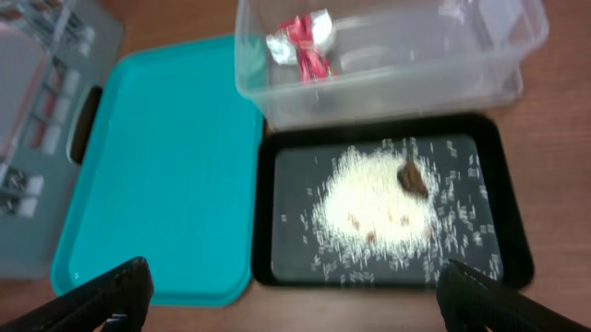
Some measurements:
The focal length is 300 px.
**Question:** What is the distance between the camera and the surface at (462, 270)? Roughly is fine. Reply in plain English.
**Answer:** It's 0.08 m away.

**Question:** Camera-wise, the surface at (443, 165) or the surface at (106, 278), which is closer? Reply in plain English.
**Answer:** The surface at (106, 278) is the nearer one.

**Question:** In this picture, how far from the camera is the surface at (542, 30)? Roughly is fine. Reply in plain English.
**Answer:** Depth: 0.27 m.

